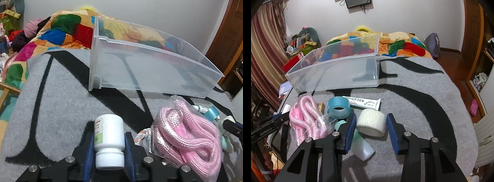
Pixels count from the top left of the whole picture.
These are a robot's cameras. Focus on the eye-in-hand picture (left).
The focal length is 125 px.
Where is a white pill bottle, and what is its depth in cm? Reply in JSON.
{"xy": [109, 139], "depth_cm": 9.9}
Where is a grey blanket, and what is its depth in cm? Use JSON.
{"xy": [61, 103], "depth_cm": 14.6}
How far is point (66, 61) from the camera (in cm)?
20.7
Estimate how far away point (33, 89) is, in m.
0.151
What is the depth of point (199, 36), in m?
1.516
